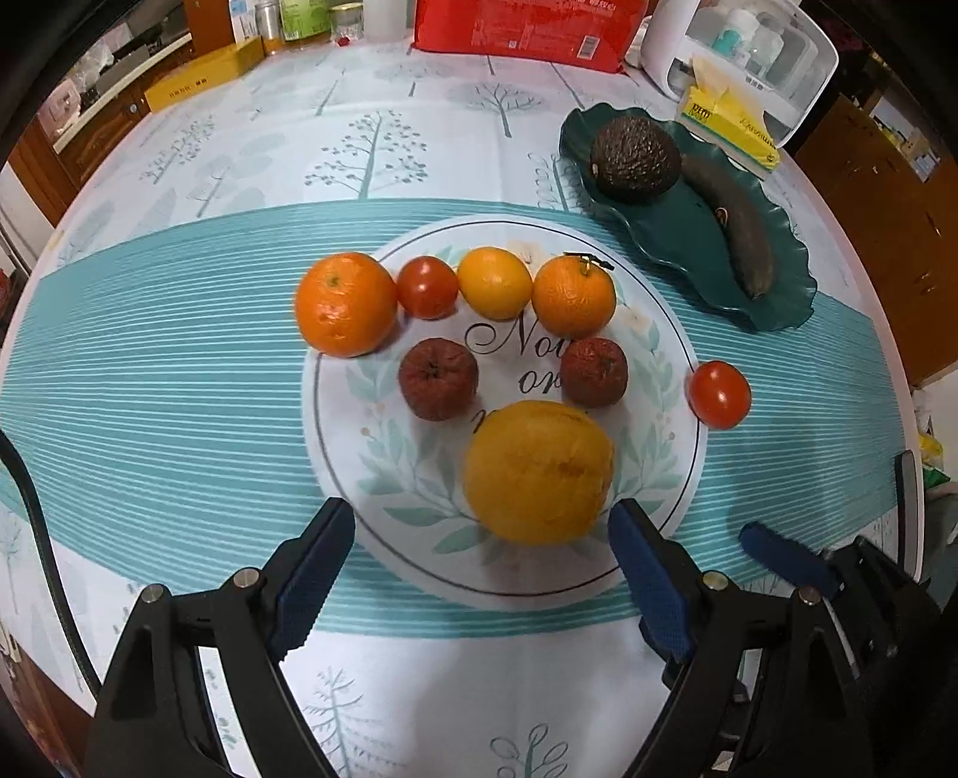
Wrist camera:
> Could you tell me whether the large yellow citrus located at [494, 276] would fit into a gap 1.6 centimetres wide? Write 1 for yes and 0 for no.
0
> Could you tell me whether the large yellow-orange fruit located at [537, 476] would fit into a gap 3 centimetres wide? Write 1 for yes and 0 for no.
0
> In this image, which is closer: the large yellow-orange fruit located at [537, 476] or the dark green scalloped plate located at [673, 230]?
large yellow-orange fruit
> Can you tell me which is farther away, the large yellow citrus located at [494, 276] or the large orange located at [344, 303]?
large yellow citrus
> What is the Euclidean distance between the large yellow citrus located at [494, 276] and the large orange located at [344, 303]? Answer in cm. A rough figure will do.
6
